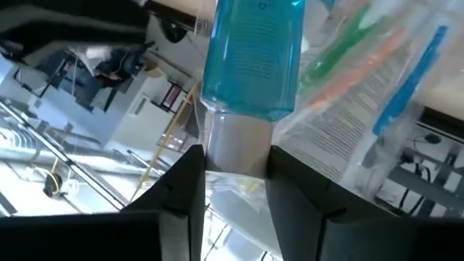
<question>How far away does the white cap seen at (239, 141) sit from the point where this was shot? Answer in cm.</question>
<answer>Roughly 9.3 centimeters.</answer>
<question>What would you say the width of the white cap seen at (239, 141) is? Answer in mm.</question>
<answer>Roughly 21 millimeters.</answer>
